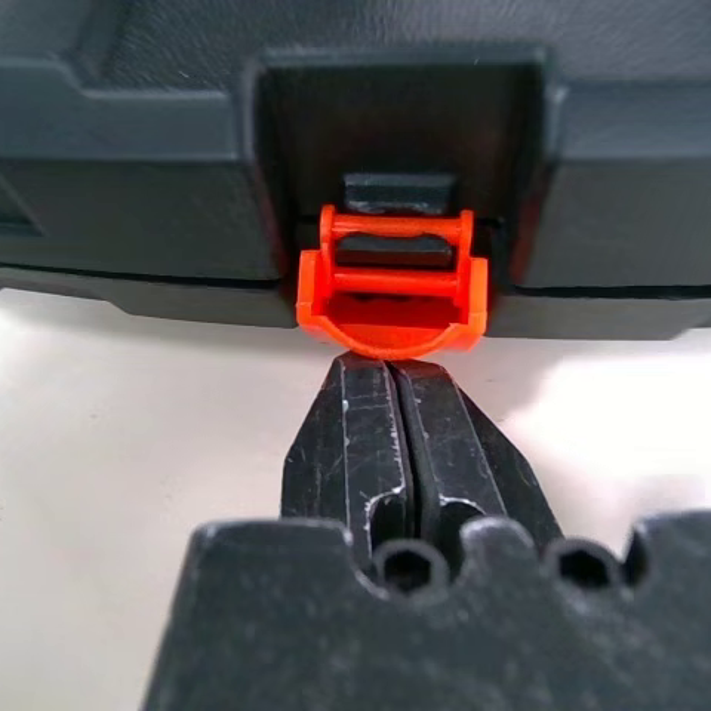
Q: I'm curious how wide the small orange latch is.
A: around 1.0 inches
